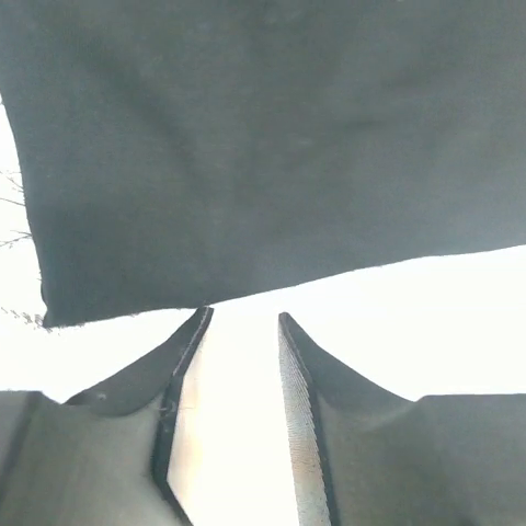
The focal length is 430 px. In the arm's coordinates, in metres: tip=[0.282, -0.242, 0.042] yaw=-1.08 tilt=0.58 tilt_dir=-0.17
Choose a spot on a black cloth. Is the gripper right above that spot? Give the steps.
Black cloth: pixel (219, 150)
Going straight down, the gripper lands at: (222, 290)
Offset right in the image: about 0.000 m
Offset up in the image: about 0.055 m
Image right, in the arm's axes = (cos(yaw), sin(yaw)) = (cos(-1.08), sin(-1.08)) = (0.471, -0.882)
Image up, in the arm's axes = (-sin(yaw), cos(yaw)) = (0.882, 0.471)
Move = offset right * image right + offset up * image up = 0.000 * (0.471, -0.882) + 0.055 * (0.882, 0.471) = (0.049, 0.026) m
Goal = tip + move = (0.282, -0.242) + (0.049, 0.026) = (0.331, -0.216) m
Distance to move = sqrt(0.049^2 + 0.026^2) = 0.055 m
Lined up (within 0.02 m)? 0.055 >= 0.02, so no
